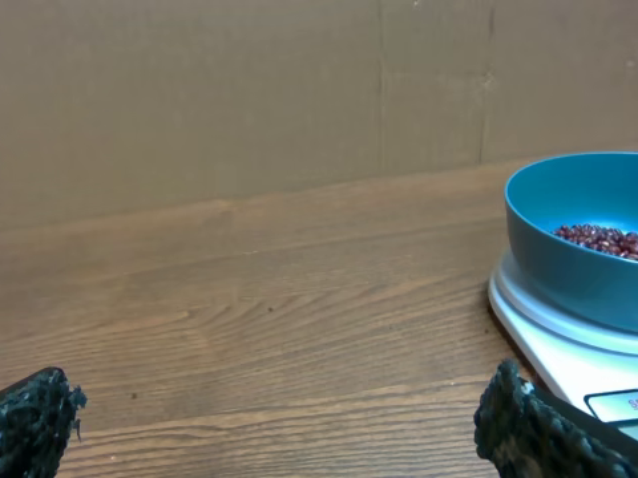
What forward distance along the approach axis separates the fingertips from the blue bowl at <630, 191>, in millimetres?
Something like 255 millimetres.
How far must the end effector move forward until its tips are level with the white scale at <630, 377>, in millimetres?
124 millimetres more.
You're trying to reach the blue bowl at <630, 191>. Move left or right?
Right, I think.
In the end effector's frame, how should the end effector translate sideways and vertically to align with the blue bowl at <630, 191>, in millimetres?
The gripper should go 277 millimetres right and 43 millimetres down.
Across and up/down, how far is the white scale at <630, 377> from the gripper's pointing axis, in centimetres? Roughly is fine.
It's 21 centimetres right and 11 centimetres down.
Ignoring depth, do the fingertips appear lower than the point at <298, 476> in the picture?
No.
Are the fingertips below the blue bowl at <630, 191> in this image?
Yes.
